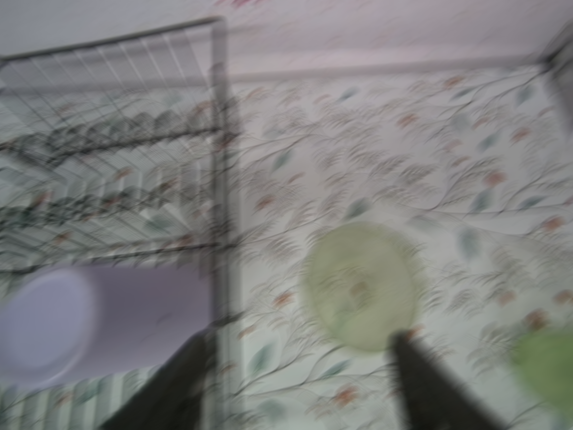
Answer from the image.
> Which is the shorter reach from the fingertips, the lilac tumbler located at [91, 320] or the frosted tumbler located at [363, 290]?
The frosted tumbler.
